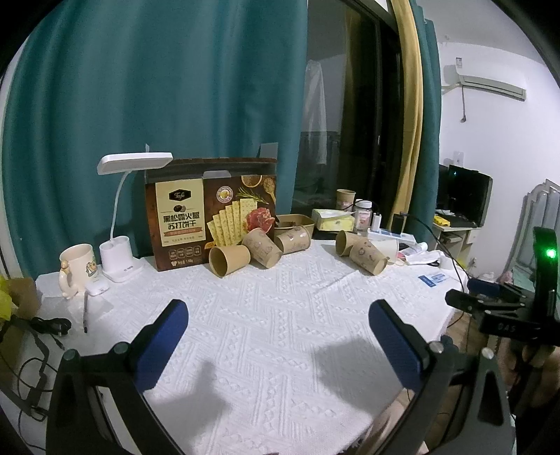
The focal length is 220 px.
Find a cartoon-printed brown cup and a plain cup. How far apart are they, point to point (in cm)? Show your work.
Cartoon-printed brown cup: pixel (263, 250), depth ≈ 51.0 cm
Plain cup: pixel (364, 253), depth ≈ 51.5 cm
Offset across the image ≈ 25.4 cm
Depth offset = 51.5 - 51.0 = 0.5 cm
Distance = √(offset across the image² + depth offset²) = √(25.4² + 0.5²) = 25.4 cm
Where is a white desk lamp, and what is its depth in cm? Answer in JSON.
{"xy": [121, 266], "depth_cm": 42.7}
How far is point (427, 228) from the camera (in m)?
0.93
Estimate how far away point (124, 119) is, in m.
0.38
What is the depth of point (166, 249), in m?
0.46
